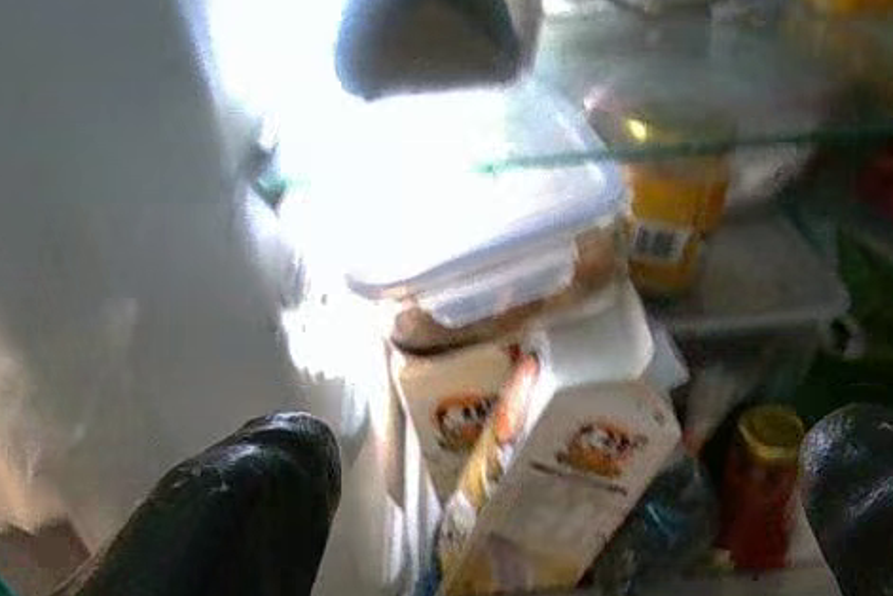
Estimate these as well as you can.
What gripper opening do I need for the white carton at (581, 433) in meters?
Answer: 0.086 meters wide.
